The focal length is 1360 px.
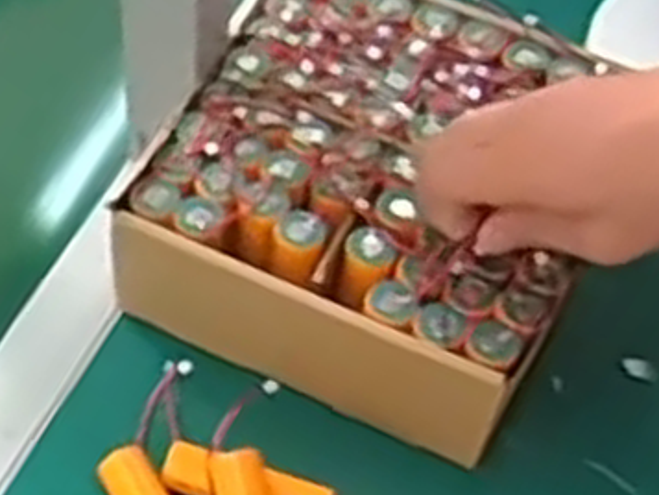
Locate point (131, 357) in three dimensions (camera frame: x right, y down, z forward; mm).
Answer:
(-92, 51, 626)

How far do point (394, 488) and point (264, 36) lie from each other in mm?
221

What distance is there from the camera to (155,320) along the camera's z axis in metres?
0.625

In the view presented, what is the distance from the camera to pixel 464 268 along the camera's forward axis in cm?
57.4

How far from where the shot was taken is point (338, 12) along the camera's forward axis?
0.662 m

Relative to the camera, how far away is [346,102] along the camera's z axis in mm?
628

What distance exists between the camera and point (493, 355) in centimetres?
55.6

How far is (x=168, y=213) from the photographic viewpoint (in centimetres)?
58.1

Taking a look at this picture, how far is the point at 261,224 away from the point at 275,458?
10.1 cm

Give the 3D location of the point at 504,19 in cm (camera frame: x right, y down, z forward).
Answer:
(8.1, -10.7, 66.9)

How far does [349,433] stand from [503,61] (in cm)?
19.0

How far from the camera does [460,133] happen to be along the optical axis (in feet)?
1.790

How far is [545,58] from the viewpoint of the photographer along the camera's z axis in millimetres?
664

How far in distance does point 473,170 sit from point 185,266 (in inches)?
5.06

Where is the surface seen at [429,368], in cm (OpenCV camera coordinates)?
(4.0, 4.9, 55.7)

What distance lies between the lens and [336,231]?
22.99 inches
